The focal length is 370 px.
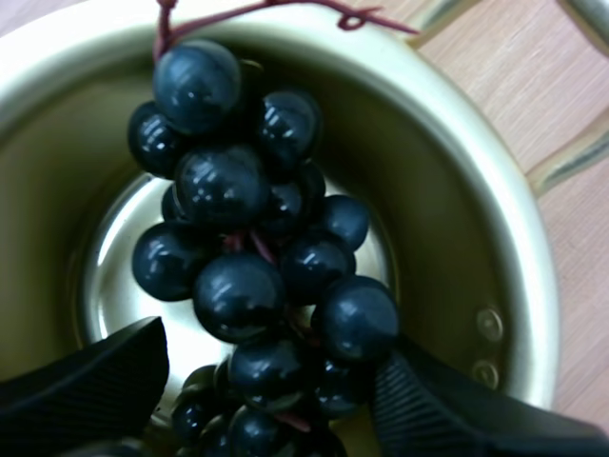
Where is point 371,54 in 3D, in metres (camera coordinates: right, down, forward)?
(0.015, -0.040, 0.083)

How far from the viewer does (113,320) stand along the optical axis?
15.2cm

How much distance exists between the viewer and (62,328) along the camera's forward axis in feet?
0.473

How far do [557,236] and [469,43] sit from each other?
0.325 ft

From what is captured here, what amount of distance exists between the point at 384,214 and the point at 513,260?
0.214 feet

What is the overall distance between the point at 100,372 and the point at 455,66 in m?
0.174

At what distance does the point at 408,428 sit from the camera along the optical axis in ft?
0.258

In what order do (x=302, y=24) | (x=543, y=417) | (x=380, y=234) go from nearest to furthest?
(x=543, y=417)
(x=302, y=24)
(x=380, y=234)

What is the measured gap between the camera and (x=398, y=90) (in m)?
0.087

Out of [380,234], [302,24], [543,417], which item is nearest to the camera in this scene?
[543,417]

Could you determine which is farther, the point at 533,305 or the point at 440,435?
the point at 533,305

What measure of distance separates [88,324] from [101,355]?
0.260ft

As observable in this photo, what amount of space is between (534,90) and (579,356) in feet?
0.427

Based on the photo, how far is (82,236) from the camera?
143mm

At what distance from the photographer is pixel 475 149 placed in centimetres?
8.7

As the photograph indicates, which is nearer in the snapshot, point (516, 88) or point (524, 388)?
point (524, 388)

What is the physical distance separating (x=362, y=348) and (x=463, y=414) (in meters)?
0.028

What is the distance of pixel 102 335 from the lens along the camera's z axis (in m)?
0.152

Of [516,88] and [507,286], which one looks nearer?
[507,286]

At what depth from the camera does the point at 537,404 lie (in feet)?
0.308

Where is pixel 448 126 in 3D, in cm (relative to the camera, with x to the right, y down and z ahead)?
(3.3, -2.5, 8.6)

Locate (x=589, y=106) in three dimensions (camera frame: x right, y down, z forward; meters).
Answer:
(0.134, -0.060, 0.173)

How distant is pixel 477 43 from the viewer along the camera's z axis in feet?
0.538
